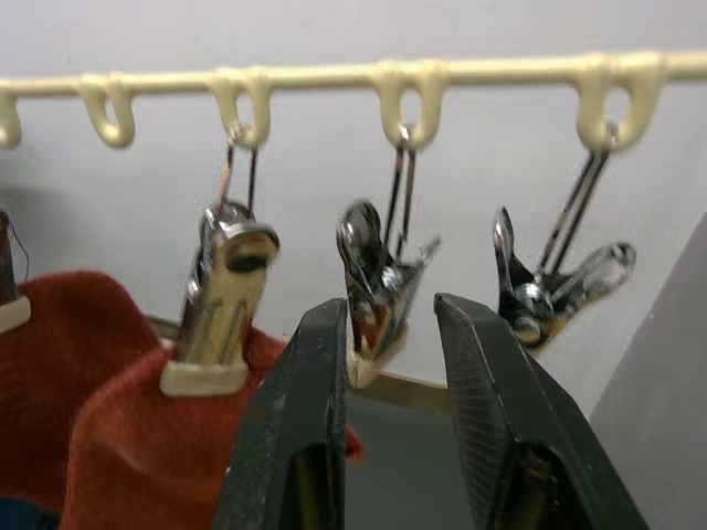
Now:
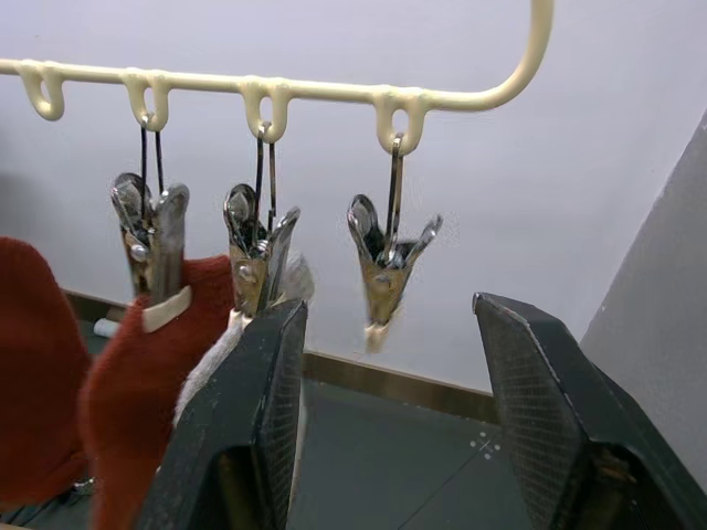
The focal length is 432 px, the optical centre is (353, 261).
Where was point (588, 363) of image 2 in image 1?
on the gripper
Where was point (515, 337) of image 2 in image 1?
on the gripper
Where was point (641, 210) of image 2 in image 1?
[690, 211]
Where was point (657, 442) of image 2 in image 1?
on the gripper
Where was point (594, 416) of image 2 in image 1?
on the gripper
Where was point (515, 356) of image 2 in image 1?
on the gripper
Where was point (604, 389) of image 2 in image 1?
on the gripper
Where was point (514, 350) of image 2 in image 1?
on the gripper
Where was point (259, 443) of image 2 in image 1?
on the gripper
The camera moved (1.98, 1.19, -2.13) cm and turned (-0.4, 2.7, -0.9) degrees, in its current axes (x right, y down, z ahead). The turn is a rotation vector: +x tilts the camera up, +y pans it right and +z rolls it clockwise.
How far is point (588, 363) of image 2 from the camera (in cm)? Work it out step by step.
Same point in image 1: it moves with the camera, so can't triangulate
Depth ≈ 7.0 cm
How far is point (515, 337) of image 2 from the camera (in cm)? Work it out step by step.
Same point in image 1: it moves with the camera, so can't triangulate
Depth ≈ 8.3 cm
